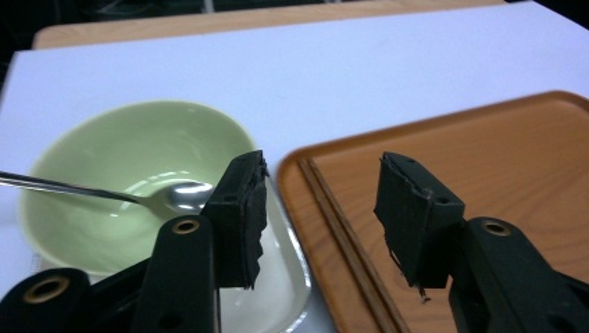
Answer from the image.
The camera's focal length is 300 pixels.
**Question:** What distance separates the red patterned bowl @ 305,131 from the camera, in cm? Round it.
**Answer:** not found

**Question:** At what distance from the camera does the bowl @ 131,172 appear, in cm? Round it.
**Answer:** 21

**Question:** How far is the wooden tray @ 500,151 from where the picture was taken, in cm? Round it.
**Answer:** 29

